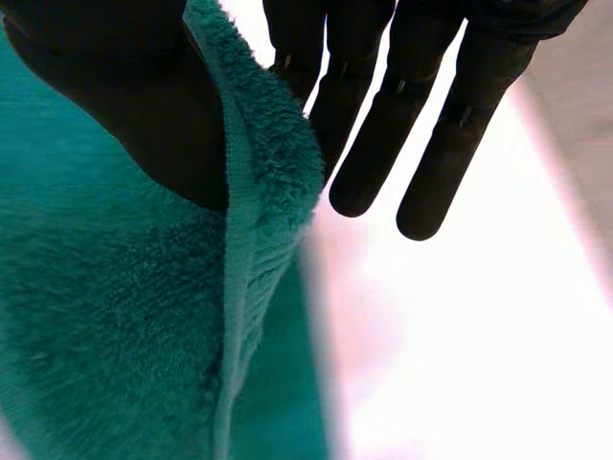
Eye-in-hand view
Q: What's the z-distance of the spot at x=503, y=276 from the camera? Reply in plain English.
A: The camera depth at the spot at x=503, y=276 is 450 millimetres.
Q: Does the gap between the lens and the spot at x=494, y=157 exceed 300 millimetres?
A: yep
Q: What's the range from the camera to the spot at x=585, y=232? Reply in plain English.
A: From the lens, the spot at x=585, y=232 is about 527 millimetres away.
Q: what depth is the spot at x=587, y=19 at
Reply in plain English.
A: The distance from the camera to the spot at x=587, y=19 comes out to 487 millimetres.
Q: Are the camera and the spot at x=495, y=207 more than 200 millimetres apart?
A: yep
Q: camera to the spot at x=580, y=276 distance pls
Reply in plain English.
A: The range from the camera to the spot at x=580, y=276 is 522 millimetres.
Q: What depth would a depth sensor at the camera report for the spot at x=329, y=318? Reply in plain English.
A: The estimated depth of the spot at x=329, y=318 from the camera is 343 millimetres.
